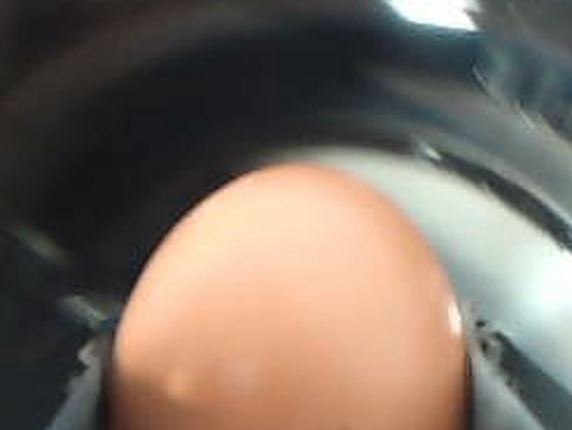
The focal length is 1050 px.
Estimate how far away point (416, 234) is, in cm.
13.3
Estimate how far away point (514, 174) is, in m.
0.24
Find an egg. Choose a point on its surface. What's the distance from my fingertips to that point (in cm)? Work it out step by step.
Where the fingertips would meet: at (298, 351), depth: about 13.4 cm
Egg: at (288, 368), depth: about 11.1 cm
Forward = object depth - fingertip depth = 11.1 - 13.4 = -2.3 cm
Right of the fingertips: about -0.1 cm
Down from the fingertips: about -0.3 cm
Total distance = sqrt(forward^2 + right^2 + down^2) = sqrt((-2.3)^2 + (-0.1)^2 + (-0.3)^2) = 2.3 cm
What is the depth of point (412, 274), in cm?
12.4
